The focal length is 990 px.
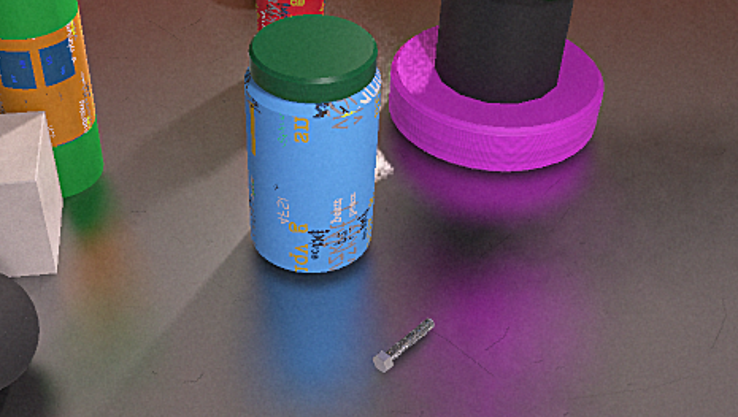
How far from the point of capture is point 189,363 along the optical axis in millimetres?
512

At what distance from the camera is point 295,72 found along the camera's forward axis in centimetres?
48.3

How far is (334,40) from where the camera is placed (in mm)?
507

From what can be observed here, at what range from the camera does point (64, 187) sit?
0.602 meters

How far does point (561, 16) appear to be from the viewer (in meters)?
0.615

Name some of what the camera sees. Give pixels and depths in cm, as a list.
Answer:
- bolt (402, 346): 52.0 cm
- jar (311, 140): 49.8 cm
